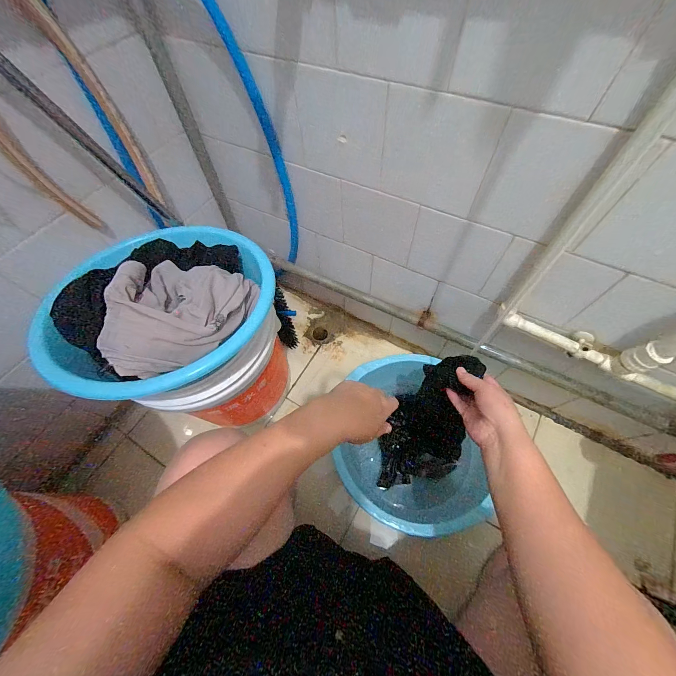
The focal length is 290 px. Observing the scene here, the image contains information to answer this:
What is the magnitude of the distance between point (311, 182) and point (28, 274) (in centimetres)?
54.5

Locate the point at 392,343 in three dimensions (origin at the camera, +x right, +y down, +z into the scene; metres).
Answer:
(0.161, 0.016, 0.857)

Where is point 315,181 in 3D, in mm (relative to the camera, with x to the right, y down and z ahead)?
(-42, -299, 555)

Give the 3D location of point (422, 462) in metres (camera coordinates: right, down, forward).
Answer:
(0.195, 0.289, 0.676)

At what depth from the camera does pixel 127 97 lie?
1.686ft

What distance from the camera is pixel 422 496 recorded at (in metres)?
0.647

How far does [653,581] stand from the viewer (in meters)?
0.599

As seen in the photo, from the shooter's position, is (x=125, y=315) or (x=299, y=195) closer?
(x=125, y=315)

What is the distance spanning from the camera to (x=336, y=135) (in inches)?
18.10

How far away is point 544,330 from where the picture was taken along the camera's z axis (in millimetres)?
512

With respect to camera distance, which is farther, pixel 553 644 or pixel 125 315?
pixel 125 315

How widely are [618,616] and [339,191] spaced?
0.623 m

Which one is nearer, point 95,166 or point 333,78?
point 333,78

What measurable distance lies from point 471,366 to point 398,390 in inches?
11.35

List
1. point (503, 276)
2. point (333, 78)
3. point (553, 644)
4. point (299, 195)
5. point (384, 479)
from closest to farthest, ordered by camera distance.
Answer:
point (553, 644) < point (333, 78) < point (503, 276) < point (299, 195) < point (384, 479)

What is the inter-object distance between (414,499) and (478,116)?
0.693m

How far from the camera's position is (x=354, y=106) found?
16.28 inches

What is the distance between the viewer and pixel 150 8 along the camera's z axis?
0.432 m

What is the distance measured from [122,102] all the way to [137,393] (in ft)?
1.705

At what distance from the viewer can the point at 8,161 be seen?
1.430 ft

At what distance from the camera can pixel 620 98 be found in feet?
0.912

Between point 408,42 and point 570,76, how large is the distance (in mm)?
171

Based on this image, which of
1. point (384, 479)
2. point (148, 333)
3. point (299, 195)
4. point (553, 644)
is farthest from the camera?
point (384, 479)
